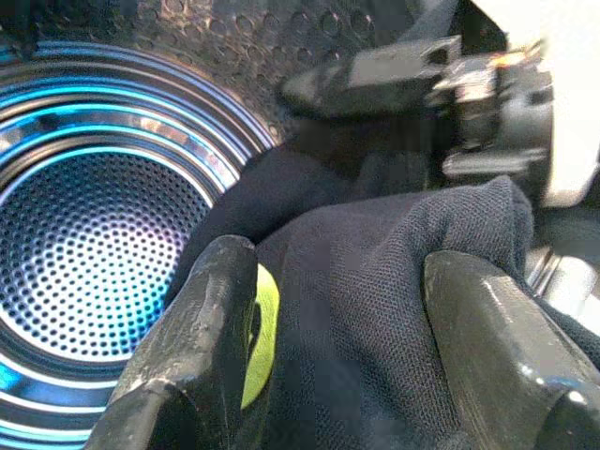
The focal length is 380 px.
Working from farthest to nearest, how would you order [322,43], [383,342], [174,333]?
[322,43]
[383,342]
[174,333]

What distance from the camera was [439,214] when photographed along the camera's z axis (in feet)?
0.32

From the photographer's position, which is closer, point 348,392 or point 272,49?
point 348,392

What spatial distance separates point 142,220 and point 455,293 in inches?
22.64

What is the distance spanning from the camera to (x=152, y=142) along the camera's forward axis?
60.0 centimetres

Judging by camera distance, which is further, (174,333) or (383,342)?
(383,342)

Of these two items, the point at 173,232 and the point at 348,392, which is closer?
the point at 348,392

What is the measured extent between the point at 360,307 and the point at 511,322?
0.119 feet

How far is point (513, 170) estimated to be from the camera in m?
0.12

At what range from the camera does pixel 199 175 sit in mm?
617

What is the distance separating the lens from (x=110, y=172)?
0.57 m

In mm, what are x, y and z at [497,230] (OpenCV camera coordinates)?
(45, 2, 88)

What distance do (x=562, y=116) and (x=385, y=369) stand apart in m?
0.09

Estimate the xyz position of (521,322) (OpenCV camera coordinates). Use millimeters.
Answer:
(36, 16, 62)

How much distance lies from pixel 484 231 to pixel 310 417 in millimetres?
60

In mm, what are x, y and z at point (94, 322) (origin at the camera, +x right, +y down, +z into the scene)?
(-288, 138, 523)

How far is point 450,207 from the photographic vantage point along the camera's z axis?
96 millimetres

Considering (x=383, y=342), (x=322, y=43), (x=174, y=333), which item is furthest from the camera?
(x=322, y=43)

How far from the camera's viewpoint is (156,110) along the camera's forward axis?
590 mm

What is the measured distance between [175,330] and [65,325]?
0.55 m

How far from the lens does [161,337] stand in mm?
61

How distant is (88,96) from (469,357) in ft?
2.09

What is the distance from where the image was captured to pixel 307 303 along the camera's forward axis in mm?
105
